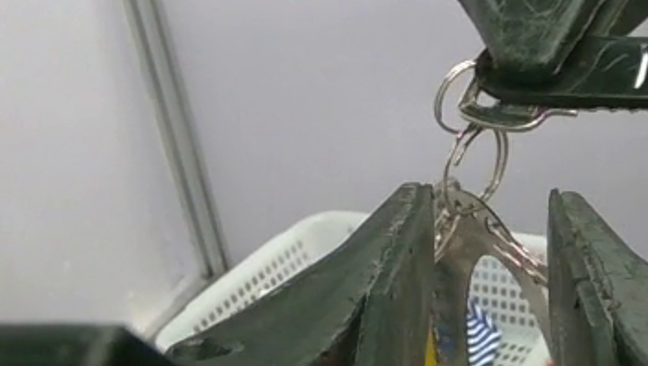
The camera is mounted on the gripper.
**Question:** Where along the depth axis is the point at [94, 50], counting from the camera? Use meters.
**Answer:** 0.940

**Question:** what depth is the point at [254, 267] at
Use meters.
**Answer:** 0.861

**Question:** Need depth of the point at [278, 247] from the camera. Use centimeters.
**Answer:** 88.8

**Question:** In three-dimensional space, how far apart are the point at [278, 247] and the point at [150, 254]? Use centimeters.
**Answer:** 21.5

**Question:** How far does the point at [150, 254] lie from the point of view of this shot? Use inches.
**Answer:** 40.7

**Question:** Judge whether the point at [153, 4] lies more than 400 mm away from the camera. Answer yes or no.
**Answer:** yes

